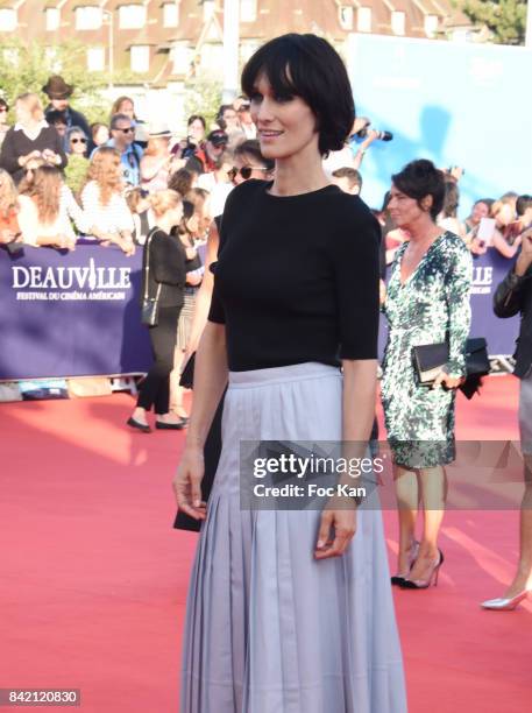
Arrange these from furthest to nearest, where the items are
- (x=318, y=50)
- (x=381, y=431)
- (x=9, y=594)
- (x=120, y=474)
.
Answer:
(x=381, y=431), (x=120, y=474), (x=9, y=594), (x=318, y=50)

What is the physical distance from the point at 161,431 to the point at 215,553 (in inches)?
304

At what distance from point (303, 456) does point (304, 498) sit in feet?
0.34

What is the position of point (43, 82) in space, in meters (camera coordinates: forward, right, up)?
(54.88, -8.08, 9.96)

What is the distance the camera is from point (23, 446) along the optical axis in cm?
1068

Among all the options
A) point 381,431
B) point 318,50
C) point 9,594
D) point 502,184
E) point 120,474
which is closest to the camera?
point 318,50

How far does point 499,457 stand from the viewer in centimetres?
1072

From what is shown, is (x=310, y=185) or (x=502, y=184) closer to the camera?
(x=310, y=185)

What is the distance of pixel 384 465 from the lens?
26.1ft

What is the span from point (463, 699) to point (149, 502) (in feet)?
12.3

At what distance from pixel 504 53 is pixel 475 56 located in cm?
43

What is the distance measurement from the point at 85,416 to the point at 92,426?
46 centimetres

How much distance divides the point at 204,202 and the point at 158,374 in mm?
1704

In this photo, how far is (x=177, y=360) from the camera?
11969 millimetres

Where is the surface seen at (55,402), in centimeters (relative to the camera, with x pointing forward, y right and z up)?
(1266, -177, -39)

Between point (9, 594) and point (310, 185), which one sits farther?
point (9, 594)

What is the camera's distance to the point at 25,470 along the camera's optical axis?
9.81 m

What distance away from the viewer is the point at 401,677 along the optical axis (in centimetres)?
386

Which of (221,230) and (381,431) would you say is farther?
(381,431)

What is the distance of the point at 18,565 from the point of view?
7.18 m

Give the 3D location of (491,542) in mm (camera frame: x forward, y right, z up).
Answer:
(7996, 1196, -983)

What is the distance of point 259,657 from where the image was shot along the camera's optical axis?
3.71 meters

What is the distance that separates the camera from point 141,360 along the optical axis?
43.1 ft
